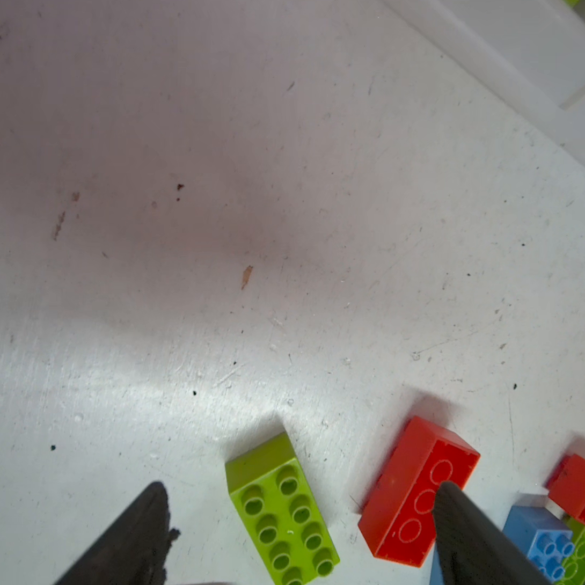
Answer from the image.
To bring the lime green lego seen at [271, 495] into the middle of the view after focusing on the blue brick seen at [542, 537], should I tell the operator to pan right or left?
Left

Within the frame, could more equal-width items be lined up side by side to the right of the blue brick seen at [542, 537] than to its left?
No

